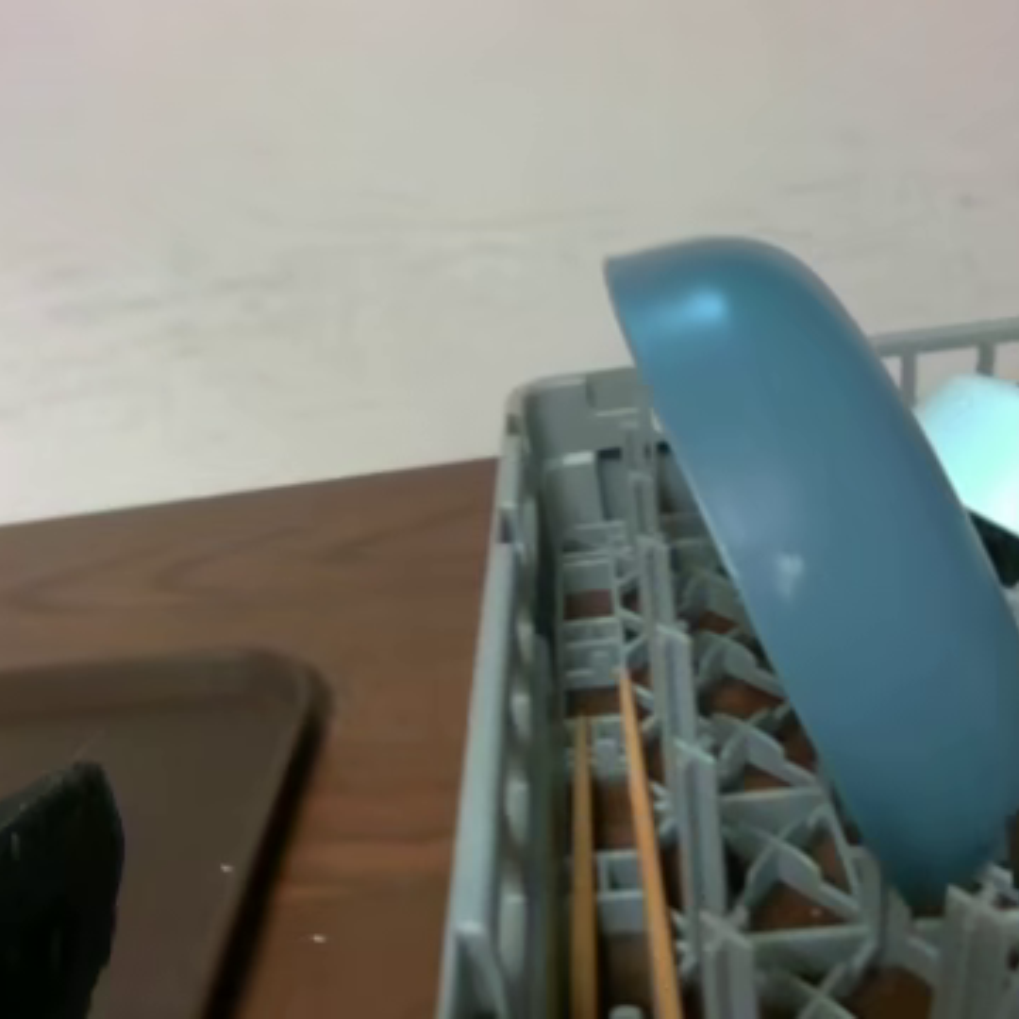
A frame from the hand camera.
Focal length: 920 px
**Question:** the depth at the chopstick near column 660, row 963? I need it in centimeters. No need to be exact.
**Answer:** 27 cm.

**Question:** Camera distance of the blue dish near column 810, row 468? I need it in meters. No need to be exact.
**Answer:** 0.19 m.

